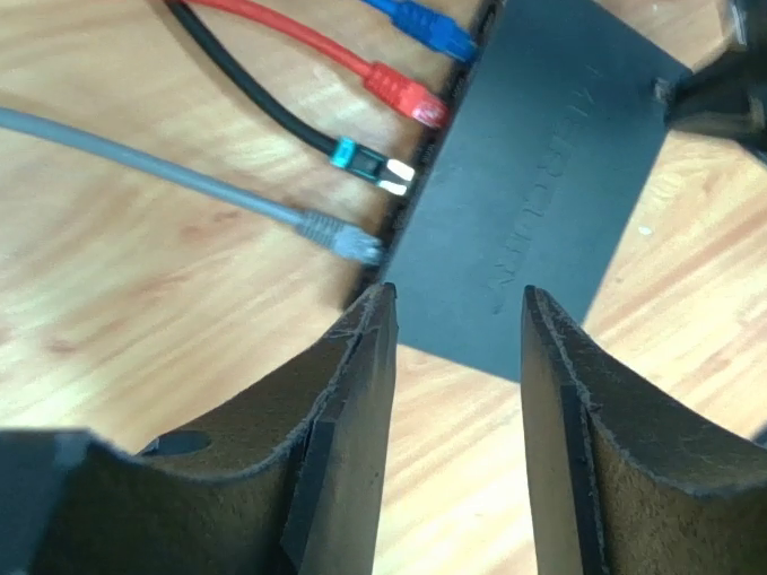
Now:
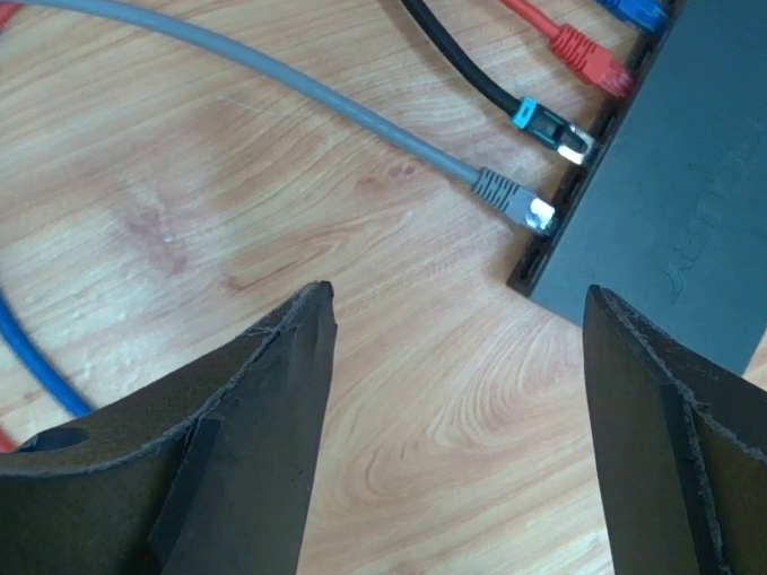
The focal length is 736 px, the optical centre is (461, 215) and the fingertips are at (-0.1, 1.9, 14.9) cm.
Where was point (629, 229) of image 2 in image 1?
[452, 252]
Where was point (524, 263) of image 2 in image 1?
[356, 291]
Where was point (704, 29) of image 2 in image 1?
[511, 57]
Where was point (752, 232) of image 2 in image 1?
[566, 240]
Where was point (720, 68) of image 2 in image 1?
[528, 94]
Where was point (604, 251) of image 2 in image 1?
[430, 275]
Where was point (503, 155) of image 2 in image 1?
[326, 189]
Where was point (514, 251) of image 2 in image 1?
[346, 279]
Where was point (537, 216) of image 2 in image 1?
[363, 248]
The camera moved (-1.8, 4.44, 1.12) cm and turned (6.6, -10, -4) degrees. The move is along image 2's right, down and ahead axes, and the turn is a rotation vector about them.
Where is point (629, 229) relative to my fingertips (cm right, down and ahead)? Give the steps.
Same point in image 1: (452, 252)
Lens distortion: small
Corrected for the turn = (452, 252) rotated by (-6.6, 10, 4) degrees = (577, 343)
Disparity in y = 343 - 229 = 114 px
Pixels from centre = 343 - 215 = 128 px
Depth = (focal length * move down - pixels from centre * move ahead) / disparity = (736 * 4.44 - 128 * 1.12) / 114 = (3267.84 - 143.36) / 114 = 3124.48 / 114 = 27.4 cm
Right of the camera = (x - centre x) * depth / focal length = (629 - 461) * 27.4 / 736 = 6.3 cm
Down from the camera = (y - centre y) * depth / focal length = (229 - 215) * 27.4 / 736 = 0.5 cm
From the fingertips = (right, down, depth) - fingertips = (6.3, 0.5, 27.4) - (-0.1, 1.9, 14.9) = (6.4, -1.4, 12.5) cm
Is that point where the fingertips would close? no
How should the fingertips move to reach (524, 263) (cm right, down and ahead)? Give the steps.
Same point in image 1: (356, 291)
Lens distortion: small
Corrected for the turn = (356, 291) rotated by (-6.6, 10, 4) degrees = (476, 374)
Disparity in y = 374 - 263 = 111 px
Pixels from centre = 374 - 215 = 159 px
Depth = (focal length * move down - pixels from centre * move ahead) / disparity = (736 * 4.44 - 159 * 1.12) / 111 = (3267.84 - 178.08) / 111 = 3089.76 / 111 = 27.8 cm
Right of the camera = (x - centre x) * depth / focal length = (524 - 461) * 27.8 / 736 = 2.4 cm
Down from the camera = (y - centre y) * depth / focal length = (263 - 215) * 27.8 / 736 = 1.8 cm
From the fingertips = (right, down, depth) - fingertips = (2.4, 1.8, 27.8) - (-0.1, 1.9, 14.9) = (2.5, -0.1, 12.9) cm
Is that point where the fingertips would close? no
